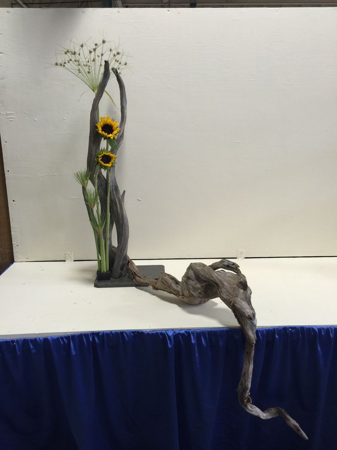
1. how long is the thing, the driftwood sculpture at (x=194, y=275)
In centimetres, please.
141.0 cm
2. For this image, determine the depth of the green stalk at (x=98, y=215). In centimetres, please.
174.6 cm
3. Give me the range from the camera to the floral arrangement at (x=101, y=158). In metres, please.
1.690 m
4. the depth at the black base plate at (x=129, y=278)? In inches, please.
72.3 in
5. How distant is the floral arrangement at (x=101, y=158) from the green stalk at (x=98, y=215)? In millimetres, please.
227 mm
